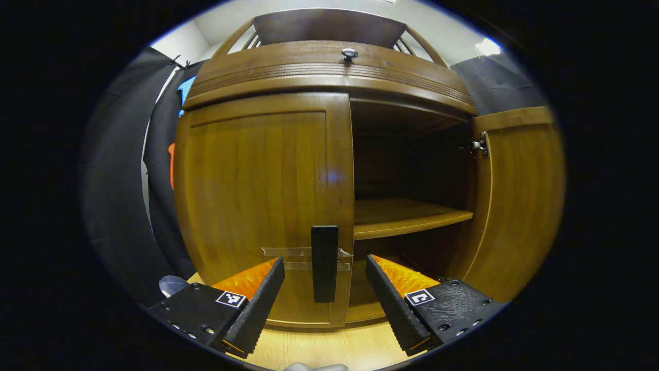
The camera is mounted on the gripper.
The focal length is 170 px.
Query: Looking at this photo, what's the depth of the surface at x=411, y=209, in cm?
Result: 30 centimeters
Query: What depth would a depth sensor at the camera report for the dark upright handle at x=325, y=263, in cm? Don't guess: give "n/a" if it isn't shown.
Result: 18 centimeters
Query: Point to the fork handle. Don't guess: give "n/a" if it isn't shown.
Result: n/a
